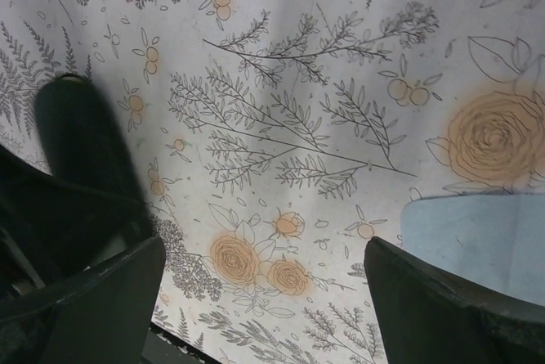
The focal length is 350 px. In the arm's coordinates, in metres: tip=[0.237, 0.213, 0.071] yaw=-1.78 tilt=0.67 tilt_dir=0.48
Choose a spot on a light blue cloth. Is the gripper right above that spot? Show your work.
Light blue cloth: pixel (522, 243)
Spot straight below the gripper: (316, 194)
Gap right in the image ≈ 0.103 m
Gap up in the image ≈ -0.008 m
Image right, in the arm's axes = (cos(yaw), sin(yaw)) = (cos(-1.78), sin(-1.78)) = (-0.208, -0.978)
Image up, in the arm's axes = (-sin(yaw), cos(yaw)) = (0.978, -0.208)
Move = gap right × image right + gap up × image up = 0.103 × (-0.208, -0.978) + (-0.008) × (0.978, -0.208) = (-0.029, -0.099) m
New position = tip + move = (0.237, 0.213) + (-0.029, -0.099) = (0.208, 0.114) m
Length of the move = √((-0.029)² + (-0.099)²) = 0.103 m
Lined up (within 0.02 m)? 0.103 ≥ 0.02, so no
